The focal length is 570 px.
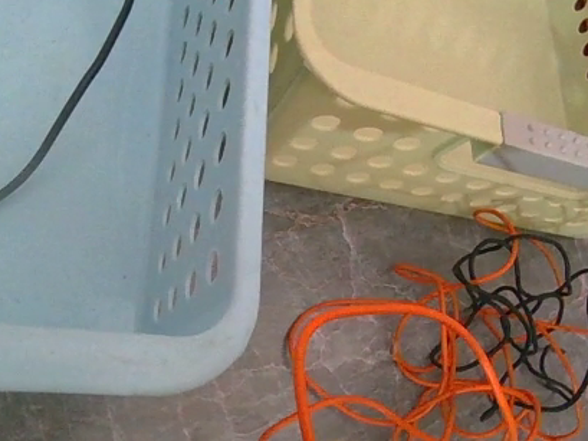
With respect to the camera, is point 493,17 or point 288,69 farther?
point 493,17

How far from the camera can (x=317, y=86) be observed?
0.154m

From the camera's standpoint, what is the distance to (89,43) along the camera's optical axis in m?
0.207

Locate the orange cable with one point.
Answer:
[373,308]

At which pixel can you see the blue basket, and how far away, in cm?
(200, 141), 15.2 cm

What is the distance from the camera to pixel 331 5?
263 mm

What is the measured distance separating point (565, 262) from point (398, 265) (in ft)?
0.318

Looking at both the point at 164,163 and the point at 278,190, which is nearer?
the point at 164,163

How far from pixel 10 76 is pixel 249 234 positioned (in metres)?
0.123

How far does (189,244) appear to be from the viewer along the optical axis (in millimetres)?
144

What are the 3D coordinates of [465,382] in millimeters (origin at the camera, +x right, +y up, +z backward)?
(69, -66, -222)

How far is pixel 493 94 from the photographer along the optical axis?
29.1 centimetres

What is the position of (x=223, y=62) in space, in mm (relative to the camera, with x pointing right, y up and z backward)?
(-18, 40, -148)

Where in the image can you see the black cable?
(516, 305)

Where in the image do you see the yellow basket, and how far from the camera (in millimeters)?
[432, 141], 181 millimeters

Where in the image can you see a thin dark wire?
[74, 98]

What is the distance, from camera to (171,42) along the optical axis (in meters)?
0.215

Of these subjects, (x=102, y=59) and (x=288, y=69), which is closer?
(x=288, y=69)

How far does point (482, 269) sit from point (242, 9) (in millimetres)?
165

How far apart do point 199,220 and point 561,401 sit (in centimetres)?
19.6

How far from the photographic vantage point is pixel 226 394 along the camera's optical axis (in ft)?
0.611

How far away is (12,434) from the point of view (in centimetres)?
15.7
